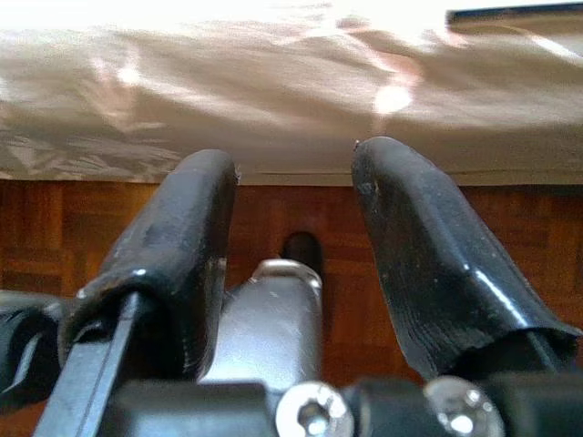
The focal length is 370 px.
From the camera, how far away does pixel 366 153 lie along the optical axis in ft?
0.297

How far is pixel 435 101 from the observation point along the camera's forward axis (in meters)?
0.243

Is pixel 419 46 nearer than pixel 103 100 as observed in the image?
Yes

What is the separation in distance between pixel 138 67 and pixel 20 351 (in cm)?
24.3

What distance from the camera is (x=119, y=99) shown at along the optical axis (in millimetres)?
275

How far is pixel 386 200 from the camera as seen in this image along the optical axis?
76 millimetres

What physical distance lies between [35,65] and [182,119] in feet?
0.353

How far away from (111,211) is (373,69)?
61.5cm

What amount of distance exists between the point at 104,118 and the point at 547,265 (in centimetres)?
74.3

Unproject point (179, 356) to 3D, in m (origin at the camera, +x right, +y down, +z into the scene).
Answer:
(-0.019, 0.025, 0.065)

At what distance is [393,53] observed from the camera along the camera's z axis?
0.230 metres

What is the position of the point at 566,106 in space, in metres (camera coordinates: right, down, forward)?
(0.179, -0.070, 0.230)

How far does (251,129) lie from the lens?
0.944ft

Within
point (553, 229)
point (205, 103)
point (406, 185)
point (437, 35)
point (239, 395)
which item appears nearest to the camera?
point (239, 395)

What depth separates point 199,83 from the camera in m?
0.258

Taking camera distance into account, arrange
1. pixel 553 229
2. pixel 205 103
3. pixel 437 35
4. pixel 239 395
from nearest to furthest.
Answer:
1. pixel 239 395
2. pixel 437 35
3. pixel 205 103
4. pixel 553 229

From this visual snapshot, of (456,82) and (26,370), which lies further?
(26,370)

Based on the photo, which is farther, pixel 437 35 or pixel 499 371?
pixel 437 35

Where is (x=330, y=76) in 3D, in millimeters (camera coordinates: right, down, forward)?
(29, -93, 243)

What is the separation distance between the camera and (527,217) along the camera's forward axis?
0.654 metres

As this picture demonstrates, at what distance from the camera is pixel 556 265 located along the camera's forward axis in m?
0.655

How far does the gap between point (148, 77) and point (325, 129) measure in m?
0.133

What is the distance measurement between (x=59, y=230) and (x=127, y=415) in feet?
2.646
